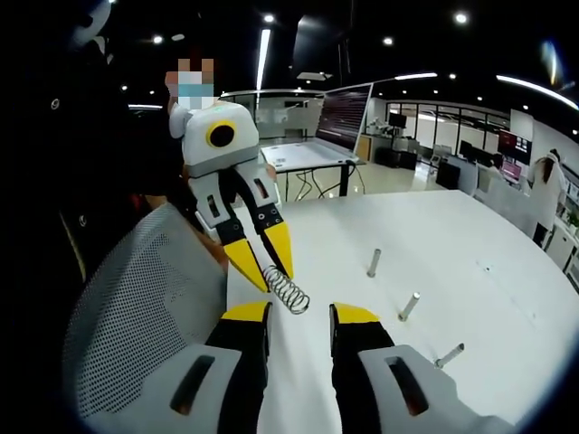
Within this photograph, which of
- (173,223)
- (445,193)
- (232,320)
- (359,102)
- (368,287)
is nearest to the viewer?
(232,320)

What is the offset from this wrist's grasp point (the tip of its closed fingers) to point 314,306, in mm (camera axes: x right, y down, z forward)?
(22, 71, 151)

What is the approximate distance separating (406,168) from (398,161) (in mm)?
355

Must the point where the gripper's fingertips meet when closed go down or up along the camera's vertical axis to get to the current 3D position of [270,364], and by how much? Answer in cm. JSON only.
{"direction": "down", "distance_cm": 12.0}

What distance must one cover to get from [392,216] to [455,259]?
23.7cm

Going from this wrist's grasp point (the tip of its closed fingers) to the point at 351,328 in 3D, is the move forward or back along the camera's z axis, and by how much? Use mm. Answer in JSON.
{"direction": "back", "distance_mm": 49}

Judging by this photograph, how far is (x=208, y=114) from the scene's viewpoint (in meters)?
0.13

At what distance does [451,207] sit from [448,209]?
45 millimetres

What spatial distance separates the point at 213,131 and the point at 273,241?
0.11 m

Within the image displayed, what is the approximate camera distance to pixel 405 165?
173.87 inches

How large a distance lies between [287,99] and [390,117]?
3253 mm

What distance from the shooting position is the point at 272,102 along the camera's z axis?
5.30 meters

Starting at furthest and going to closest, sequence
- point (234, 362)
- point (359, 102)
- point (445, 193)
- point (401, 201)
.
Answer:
point (445, 193) > point (401, 201) > point (359, 102) > point (234, 362)

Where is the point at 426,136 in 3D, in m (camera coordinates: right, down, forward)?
(4.093, -2.705, 4.646)

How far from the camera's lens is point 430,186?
3.32m

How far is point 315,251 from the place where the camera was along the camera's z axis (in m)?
0.40

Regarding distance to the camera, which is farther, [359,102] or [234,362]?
[359,102]

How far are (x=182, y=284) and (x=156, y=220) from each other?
10.0cm

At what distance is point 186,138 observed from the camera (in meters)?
0.14

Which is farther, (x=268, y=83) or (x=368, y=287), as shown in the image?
(x=268, y=83)

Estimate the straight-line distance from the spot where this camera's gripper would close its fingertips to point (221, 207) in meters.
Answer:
0.11

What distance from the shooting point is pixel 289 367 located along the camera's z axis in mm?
188

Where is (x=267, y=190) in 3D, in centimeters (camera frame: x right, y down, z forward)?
(-2.9, -2.9, 17.9)

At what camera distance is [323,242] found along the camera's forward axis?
426 mm

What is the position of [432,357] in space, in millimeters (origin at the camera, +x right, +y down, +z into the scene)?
(192, 195, 167)

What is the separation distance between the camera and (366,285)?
0.31 metres
